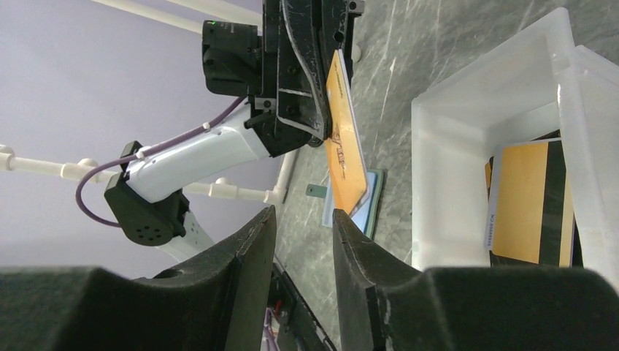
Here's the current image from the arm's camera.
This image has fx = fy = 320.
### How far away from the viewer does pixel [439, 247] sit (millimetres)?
About 238 millimetres.

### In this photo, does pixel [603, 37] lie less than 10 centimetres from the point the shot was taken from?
no

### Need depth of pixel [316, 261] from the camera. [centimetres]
Around 57.3 centimetres.

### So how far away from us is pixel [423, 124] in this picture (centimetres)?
Its depth is about 25.9 centimetres.

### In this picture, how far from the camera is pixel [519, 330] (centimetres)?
2.9 centimetres, roughly.

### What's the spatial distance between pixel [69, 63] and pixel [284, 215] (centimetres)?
Roughly 63.7 centimetres in a straight line.

